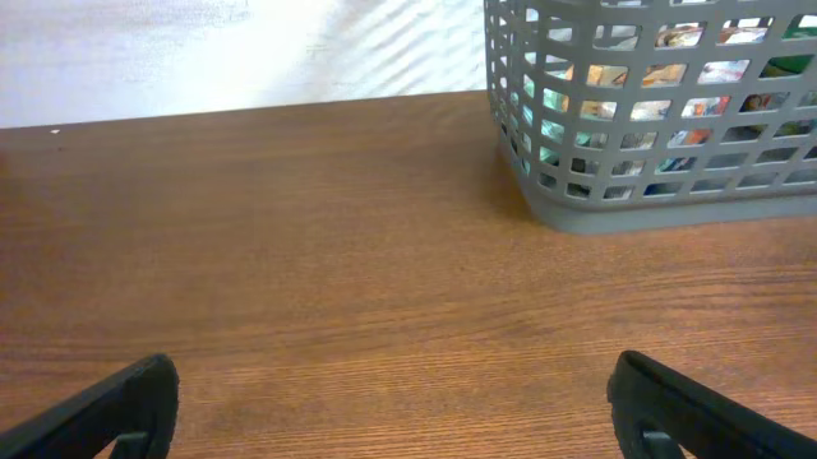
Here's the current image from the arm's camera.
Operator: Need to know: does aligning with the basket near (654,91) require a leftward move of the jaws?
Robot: No
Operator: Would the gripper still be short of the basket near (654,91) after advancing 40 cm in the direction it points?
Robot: No
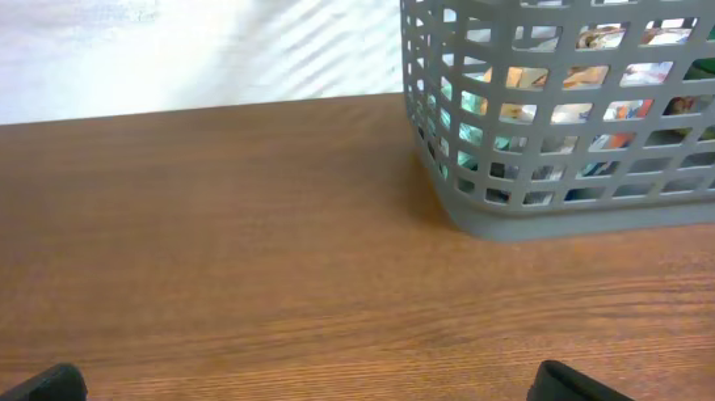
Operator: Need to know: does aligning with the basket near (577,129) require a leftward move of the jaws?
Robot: No
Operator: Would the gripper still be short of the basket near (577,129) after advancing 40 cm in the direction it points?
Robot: No
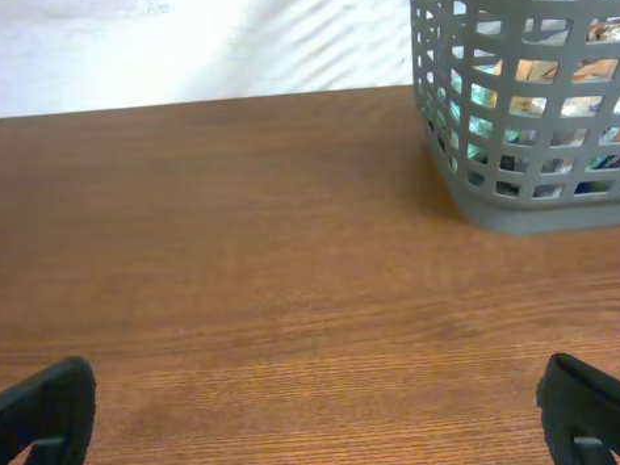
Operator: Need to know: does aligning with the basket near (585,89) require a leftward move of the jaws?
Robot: No
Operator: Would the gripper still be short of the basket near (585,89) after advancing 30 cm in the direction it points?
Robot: No
